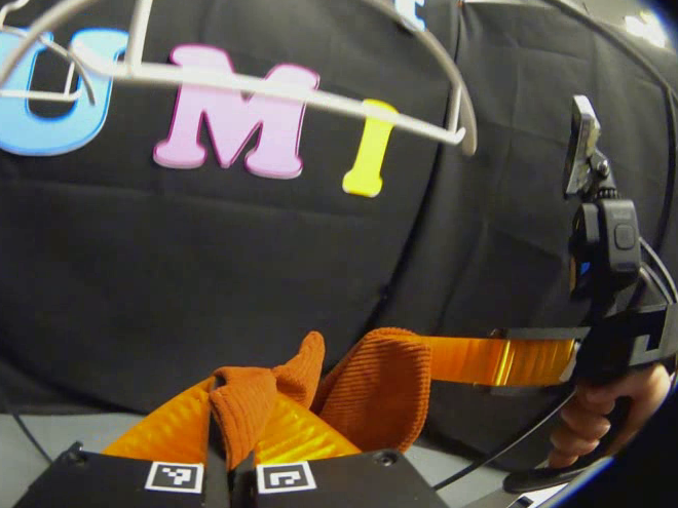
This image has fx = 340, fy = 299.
Question: What's the range from the camera to the point at (x=203, y=355)?
1) 41 centimetres
2) 84 centimetres
Answer: 2

Question: What's the spatial distance between the point at (x=203, y=355) and the point at (x=478, y=224)?
1) 30 centimetres
2) 56 centimetres
3) 103 centimetres
4) 189 centimetres
Answer: 3

Question: I'd like the distance from the camera to the point at (x=235, y=106).
1) 59 centimetres
2) 34 centimetres
Answer: 1

